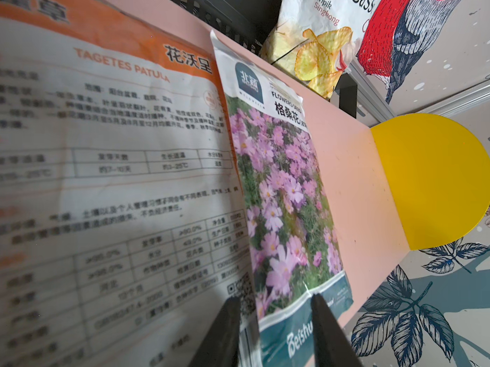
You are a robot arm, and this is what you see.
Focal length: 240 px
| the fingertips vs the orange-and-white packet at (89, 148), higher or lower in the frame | lower |
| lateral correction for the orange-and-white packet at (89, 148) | left |
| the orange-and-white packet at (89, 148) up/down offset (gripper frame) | up by 59 millimeters |
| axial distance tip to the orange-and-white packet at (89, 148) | 11 millimeters |
